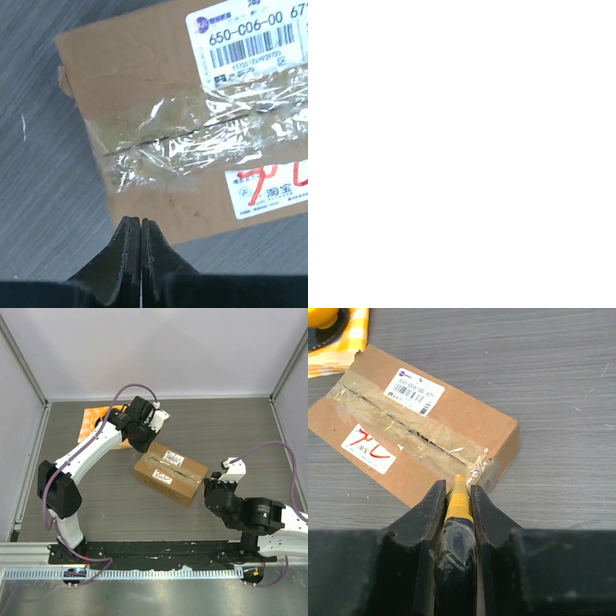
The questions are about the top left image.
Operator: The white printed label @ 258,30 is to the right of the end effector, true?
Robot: Yes.
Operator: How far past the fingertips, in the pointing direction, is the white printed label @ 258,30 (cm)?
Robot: The white printed label @ 258,30 is 10.1cm ahead.
